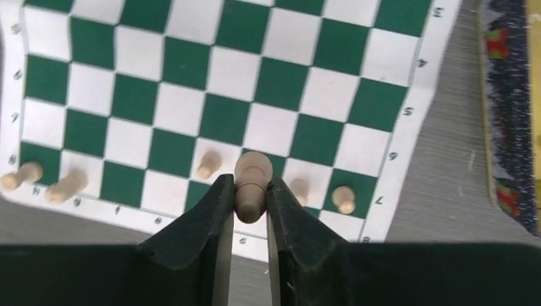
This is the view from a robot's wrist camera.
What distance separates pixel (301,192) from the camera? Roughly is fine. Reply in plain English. 0.30 metres from the camera.
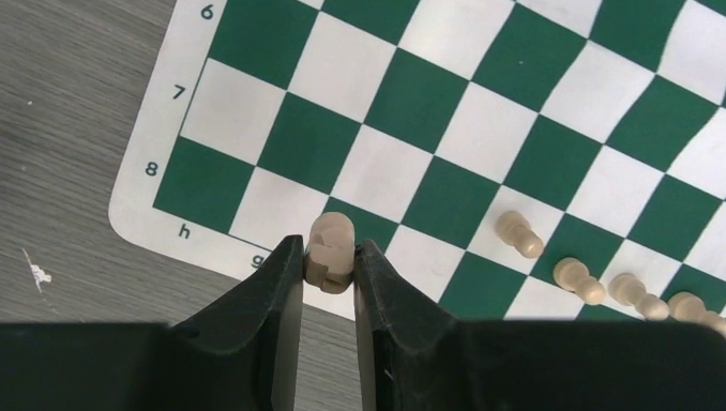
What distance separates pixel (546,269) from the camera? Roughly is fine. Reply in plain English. 0.24 metres from the camera.
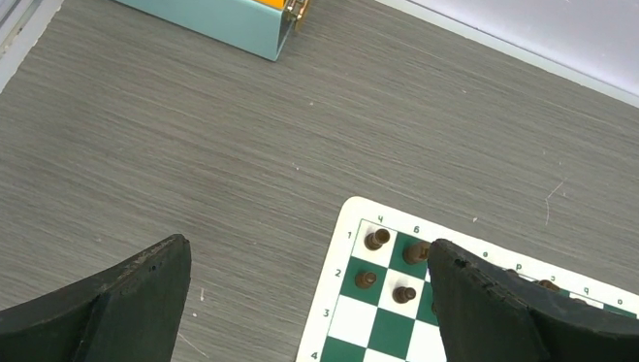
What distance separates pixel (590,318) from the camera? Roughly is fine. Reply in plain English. 0.07 metres from the camera.
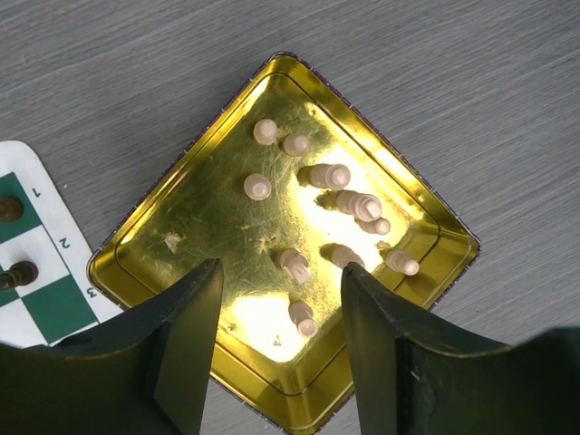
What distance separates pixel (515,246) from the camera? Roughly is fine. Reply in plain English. 0.30 metres from the camera.
